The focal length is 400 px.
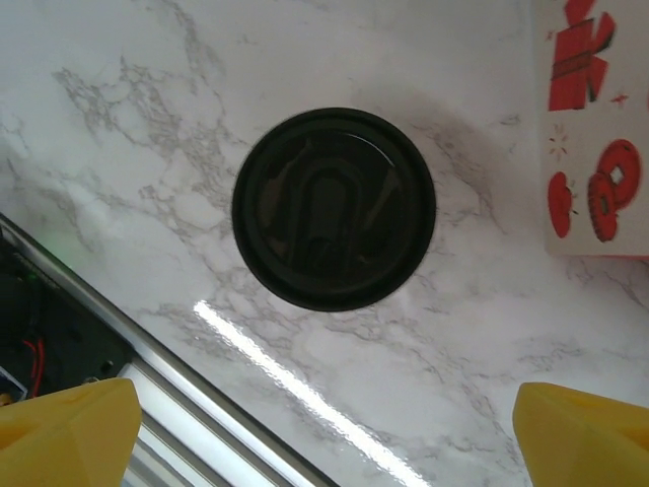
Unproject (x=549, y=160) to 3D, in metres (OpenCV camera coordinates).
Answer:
(0.149, -0.057, 0.262)

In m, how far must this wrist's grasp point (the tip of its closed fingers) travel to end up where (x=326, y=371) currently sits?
0.193

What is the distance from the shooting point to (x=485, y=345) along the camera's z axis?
270 millimetres

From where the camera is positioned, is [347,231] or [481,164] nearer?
[347,231]

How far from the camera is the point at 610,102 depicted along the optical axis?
0.642 feet

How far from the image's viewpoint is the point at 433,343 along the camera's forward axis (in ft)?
0.896

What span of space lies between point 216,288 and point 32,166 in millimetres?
175

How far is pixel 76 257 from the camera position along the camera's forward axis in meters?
0.300

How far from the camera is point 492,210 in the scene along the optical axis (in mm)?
272

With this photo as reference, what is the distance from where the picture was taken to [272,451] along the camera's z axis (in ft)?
0.927

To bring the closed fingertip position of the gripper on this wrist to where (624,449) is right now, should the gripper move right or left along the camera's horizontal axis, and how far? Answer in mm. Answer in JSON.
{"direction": "right", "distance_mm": 46}

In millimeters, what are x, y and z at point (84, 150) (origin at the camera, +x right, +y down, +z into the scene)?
(-183, -73, 302)

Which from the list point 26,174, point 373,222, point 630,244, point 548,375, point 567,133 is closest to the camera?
point 373,222

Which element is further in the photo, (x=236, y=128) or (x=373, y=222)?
(x=236, y=128)

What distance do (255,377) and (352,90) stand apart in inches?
8.51

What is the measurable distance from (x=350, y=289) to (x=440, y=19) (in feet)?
0.742

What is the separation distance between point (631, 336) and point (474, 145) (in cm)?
16.3

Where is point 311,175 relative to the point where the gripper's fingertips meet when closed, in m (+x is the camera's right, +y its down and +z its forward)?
(-0.006, -0.065, 0.068)

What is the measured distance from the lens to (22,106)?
30.8 centimetres

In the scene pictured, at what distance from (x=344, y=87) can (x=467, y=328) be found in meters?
0.189

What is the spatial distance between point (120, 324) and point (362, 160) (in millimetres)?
235

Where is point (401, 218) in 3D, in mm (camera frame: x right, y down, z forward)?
(30, -11, 157)

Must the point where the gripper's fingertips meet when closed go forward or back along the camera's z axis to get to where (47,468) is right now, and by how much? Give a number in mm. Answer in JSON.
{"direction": "back", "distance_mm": 28}

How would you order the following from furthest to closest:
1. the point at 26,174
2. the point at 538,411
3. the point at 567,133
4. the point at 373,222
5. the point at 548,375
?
the point at 26,174
the point at 548,375
the point at 567,133
the point at 373,222
the point at 538,411

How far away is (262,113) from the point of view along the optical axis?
0.290 meters

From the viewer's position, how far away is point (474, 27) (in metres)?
0.277
